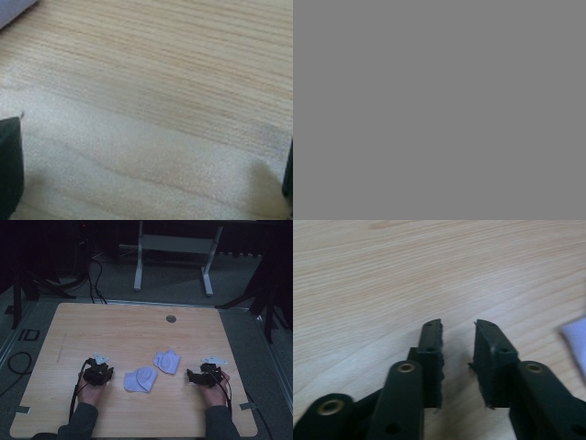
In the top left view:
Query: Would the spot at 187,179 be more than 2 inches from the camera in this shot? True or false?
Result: True.
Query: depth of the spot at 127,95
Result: About 4.6 inches.
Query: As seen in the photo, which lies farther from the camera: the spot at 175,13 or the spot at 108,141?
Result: The spot at 175,13.
